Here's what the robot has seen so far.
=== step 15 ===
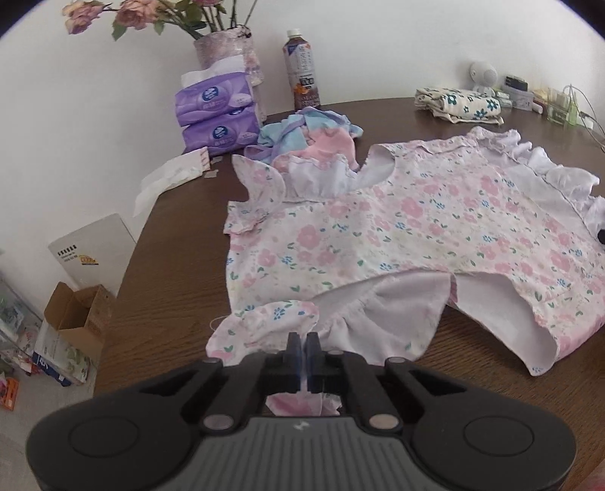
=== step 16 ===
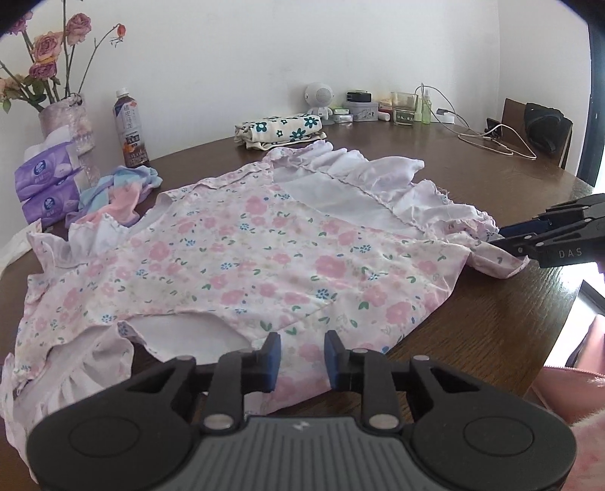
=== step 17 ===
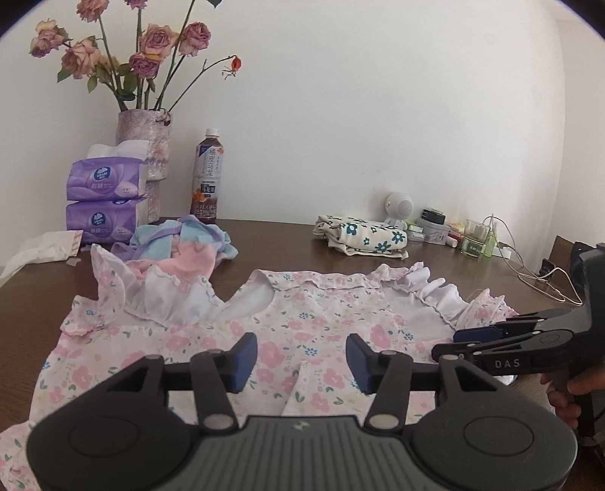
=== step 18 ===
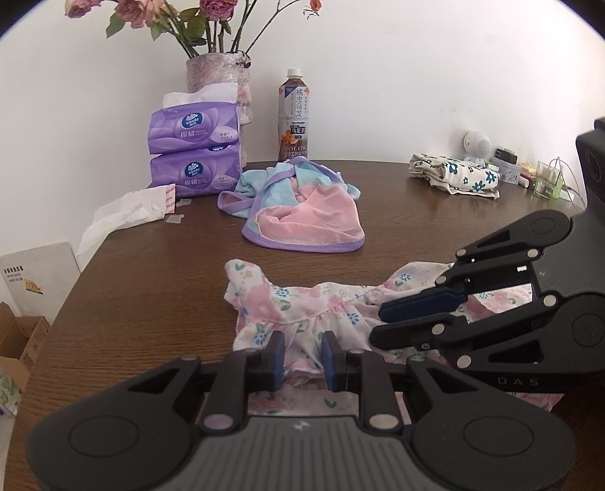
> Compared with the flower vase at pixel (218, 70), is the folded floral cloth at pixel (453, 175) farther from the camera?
yes
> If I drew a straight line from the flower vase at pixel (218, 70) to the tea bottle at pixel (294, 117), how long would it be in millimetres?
Roughly 185 mm in a straight line.
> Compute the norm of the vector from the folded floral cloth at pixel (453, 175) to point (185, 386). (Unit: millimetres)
That's roughly 542 mm.
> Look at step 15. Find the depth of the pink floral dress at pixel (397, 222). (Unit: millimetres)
Approximately 258 mm.
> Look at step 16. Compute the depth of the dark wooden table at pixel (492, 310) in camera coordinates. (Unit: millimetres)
Maybe 181 mm.
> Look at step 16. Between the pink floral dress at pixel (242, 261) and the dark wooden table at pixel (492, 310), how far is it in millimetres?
I get 212 mm.
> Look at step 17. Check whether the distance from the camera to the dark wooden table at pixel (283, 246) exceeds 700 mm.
no
